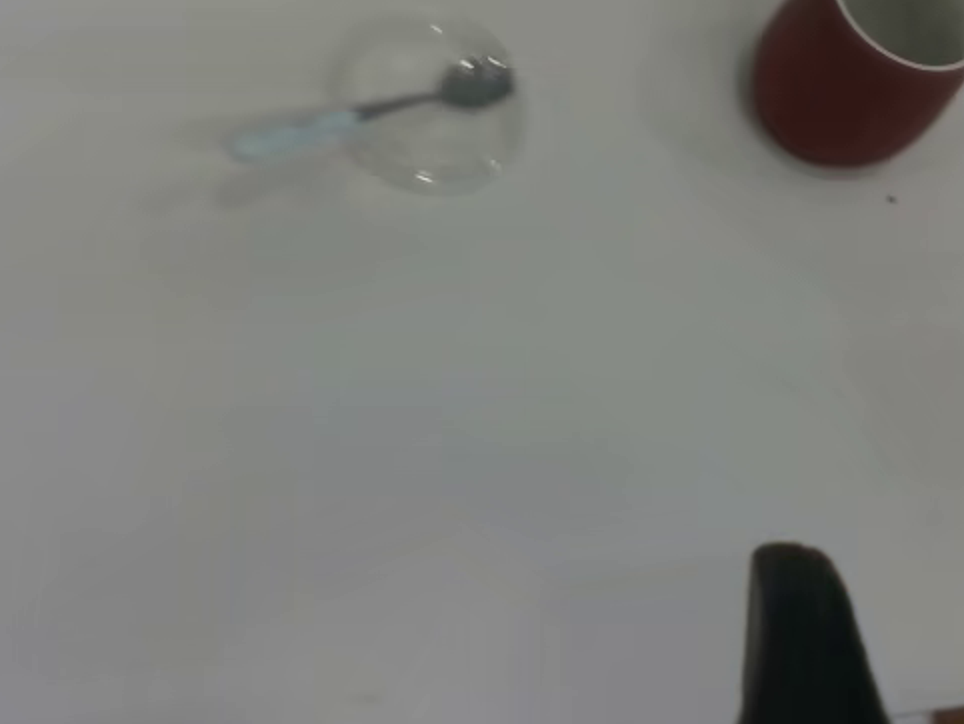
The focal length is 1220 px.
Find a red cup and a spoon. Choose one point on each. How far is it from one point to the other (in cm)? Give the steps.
Red cup: pixel (843, 105), depth ~ 54.3 cm
Spoon: pixel (475, 85), depth ~ 55.7 cm
Offset in the image plane ~ 16.4 cm
Depth offset = 55.7 - 54.3 = 1.4 cm
Straight-line distance = sqrt(offset in the image plane**2 + depth offset**2) = sqrt(16.4**2 + 1.4**2) = 16.5 cm
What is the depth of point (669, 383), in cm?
53.2
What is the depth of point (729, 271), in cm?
56.1
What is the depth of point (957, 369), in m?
0.577
